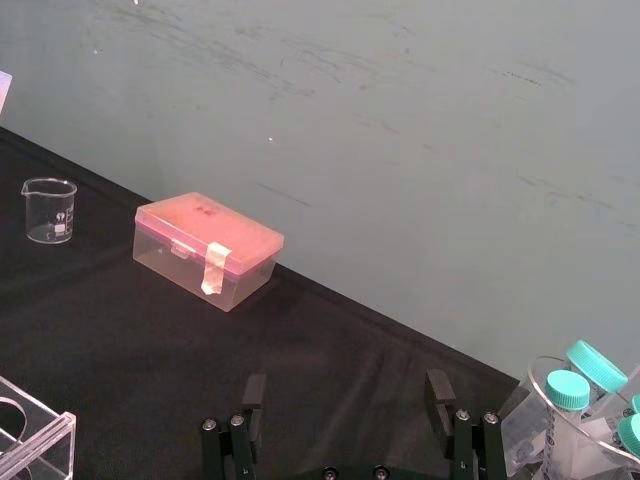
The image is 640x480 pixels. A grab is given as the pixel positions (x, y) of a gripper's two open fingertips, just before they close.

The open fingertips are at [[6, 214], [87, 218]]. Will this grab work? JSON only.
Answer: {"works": true}

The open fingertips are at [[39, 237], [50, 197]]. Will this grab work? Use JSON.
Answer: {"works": true}

